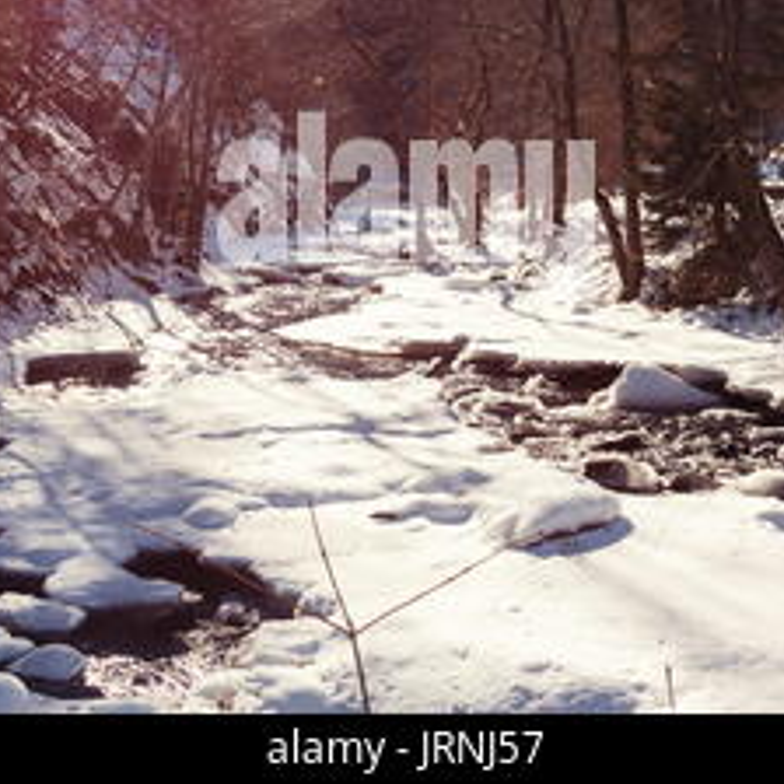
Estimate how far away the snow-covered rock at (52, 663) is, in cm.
435.5
